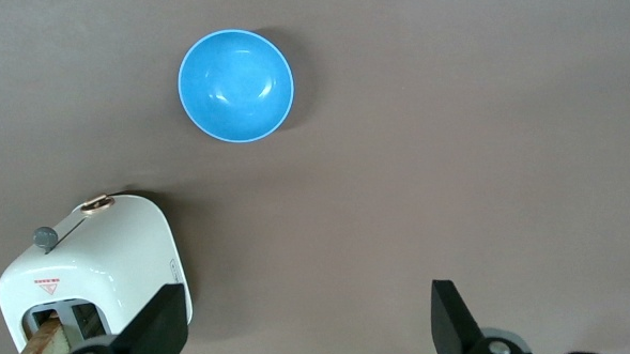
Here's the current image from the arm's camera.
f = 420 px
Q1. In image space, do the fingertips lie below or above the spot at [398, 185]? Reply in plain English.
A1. In the picture, the fingertips are below the spot at [398, 185].

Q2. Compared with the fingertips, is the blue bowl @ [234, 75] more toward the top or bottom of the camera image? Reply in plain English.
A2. The blue bowl @ [234, 75] is nearer the top of the camera image than the fingertips.

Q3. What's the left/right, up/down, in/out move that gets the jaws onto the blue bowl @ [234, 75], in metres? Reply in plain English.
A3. The fingertips need to go 0.119 m left, 0.103 m up and 0.368 m forward.

